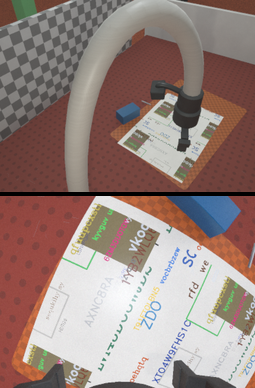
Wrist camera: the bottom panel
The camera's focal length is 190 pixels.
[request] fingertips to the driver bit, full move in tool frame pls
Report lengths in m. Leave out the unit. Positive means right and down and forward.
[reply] (+0.169, -0.117, +0.055)
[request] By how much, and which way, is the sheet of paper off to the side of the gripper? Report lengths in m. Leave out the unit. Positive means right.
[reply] +0.032
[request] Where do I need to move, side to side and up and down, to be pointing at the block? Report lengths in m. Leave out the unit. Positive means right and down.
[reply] (+0.086, -0.151)
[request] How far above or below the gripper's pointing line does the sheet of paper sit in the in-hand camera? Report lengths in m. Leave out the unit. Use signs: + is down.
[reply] -0.050
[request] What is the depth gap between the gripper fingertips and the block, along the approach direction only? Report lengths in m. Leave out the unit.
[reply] 0.021
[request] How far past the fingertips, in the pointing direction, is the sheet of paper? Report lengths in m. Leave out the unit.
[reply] 0.053
